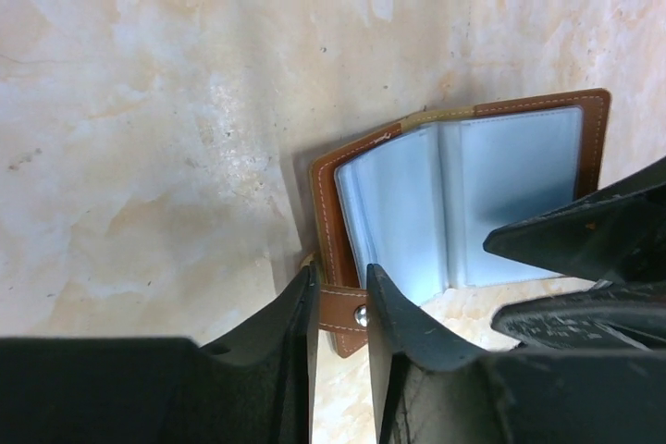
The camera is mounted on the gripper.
Which direction, left or right, do you sweep the wallet to get it farther from the gripper, as the camera sees it?
Answer:
right
If you stood in front of the camera looking at it, would the wallet be on your left?
Answer:
yes
